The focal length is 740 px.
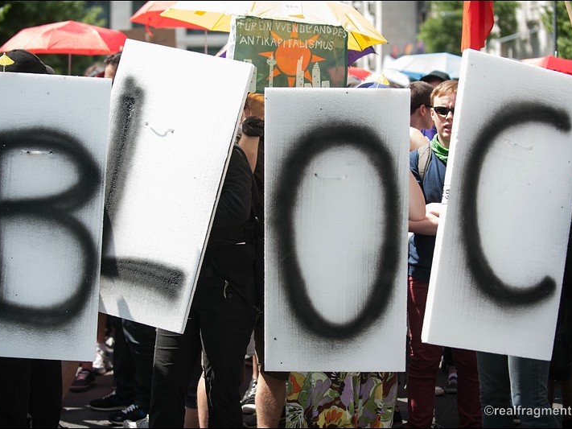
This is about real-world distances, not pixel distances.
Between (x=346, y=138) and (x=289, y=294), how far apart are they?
1.77 ft

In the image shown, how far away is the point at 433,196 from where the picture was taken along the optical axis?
3316 millimetres

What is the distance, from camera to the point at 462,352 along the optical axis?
137 inches

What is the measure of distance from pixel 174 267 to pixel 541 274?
1195 millimetres

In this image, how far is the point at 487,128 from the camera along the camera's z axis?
2306mm

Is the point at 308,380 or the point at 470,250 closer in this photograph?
the point at 470,250

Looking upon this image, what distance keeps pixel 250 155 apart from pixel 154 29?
13.6 feet

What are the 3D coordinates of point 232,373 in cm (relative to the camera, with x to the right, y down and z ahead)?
(-21, 63, 293)

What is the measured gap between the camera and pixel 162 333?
2.91 m

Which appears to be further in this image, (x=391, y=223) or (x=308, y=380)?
(x=308, y=380)

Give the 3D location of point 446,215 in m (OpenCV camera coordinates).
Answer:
(0.50, 0.00, 2.28)

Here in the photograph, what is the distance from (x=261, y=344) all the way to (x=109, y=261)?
3.24 ft

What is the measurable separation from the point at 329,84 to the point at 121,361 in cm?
202

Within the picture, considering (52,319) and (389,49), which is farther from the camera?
(389,49)

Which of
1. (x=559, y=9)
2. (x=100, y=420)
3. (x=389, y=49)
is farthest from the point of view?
(x=389, y=49)

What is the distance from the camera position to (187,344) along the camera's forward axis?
293 cm

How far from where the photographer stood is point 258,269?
9.82ft

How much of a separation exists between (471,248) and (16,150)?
4.96 feet

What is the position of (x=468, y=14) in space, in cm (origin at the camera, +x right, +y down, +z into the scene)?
(73, -80, 296)

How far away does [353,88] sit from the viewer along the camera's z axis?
7.96ft

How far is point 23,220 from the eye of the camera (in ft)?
7.98

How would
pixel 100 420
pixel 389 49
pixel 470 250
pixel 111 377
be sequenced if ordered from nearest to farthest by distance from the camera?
pixel 470 250 → pixel 100 420 → pixel 111 377 → pixel 389 49

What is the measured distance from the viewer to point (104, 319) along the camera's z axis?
5.02 m
